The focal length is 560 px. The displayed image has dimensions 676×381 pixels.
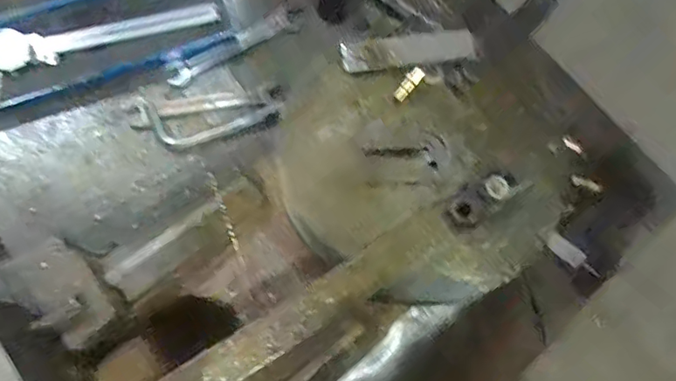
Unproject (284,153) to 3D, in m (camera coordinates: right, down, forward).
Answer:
(-0.034, -0.024, 0.358)

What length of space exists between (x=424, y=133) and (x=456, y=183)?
0.130 ft

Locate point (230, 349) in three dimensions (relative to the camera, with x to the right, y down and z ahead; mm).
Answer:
(-61, 90, 313)

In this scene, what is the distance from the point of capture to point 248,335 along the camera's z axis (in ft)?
1.040

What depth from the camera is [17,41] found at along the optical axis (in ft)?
1.695

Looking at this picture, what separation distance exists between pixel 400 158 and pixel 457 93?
0.062 m

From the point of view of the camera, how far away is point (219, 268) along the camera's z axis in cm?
37.5

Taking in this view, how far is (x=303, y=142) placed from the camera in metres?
0.360

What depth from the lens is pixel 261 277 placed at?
377mm

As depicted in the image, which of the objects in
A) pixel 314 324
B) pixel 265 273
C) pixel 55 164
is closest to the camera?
pixel 314 324

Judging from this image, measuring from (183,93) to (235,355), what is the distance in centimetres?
29.7

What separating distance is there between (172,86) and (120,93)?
49 mm

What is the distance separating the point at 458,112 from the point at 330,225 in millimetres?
115

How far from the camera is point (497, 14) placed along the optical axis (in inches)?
21.09

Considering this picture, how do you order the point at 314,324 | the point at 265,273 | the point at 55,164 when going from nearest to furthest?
the point at 314,324 < the point at 265,273 < the point at 55,164

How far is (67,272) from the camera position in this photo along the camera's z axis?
0.334 meters

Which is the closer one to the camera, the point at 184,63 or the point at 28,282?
the point at 28,282

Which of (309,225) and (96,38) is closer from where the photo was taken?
(309,225)

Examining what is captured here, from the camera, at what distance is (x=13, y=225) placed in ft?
1.584

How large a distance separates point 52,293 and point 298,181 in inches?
6.31

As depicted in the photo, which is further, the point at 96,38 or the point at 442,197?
the point at 96,38

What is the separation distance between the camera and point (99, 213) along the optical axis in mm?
495

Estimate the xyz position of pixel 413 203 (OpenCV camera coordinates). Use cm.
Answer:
(4.7, 0.8, 34.9)
